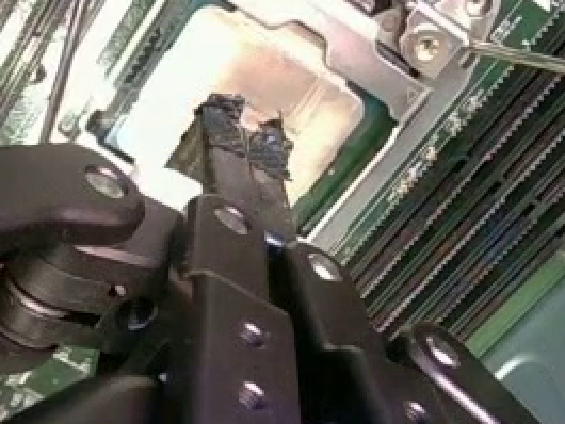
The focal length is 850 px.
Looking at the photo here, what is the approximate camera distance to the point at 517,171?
198 millimetres

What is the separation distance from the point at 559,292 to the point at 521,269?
12 millimetres

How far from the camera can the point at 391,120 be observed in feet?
0.627

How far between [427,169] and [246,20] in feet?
0.184

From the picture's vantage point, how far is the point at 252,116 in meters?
0.182

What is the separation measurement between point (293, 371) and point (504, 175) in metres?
0.120

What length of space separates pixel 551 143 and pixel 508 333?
0.053 meters

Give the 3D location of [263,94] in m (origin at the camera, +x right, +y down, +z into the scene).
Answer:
(-0.004, -0.025, 0.181)

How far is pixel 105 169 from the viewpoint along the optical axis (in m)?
0.117

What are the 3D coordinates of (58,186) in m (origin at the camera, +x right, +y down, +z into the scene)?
(-0.028, -0.003, 0.105)

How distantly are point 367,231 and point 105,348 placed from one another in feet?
0.344

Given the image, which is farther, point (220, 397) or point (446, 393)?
point (446, 393)

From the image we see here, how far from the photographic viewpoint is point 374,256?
209 millimetres

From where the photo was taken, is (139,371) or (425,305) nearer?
(139,371)

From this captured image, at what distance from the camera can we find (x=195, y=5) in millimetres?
174

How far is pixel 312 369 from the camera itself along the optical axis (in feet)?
0.354

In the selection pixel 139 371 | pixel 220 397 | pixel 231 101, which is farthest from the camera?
pixel 231 101

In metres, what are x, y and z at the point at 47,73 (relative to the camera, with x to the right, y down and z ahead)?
(-0.051, -0.030, 0.181)

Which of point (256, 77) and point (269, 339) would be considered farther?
point (256, 77)

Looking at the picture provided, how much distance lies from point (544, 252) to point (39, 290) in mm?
141

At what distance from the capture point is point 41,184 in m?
0.103

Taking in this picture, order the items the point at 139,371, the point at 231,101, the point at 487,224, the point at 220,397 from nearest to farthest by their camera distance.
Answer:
the point at 220,397 < the point at 139,371 < the point at 231,101 < the point at 487,224

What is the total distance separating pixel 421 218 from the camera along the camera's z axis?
204mm
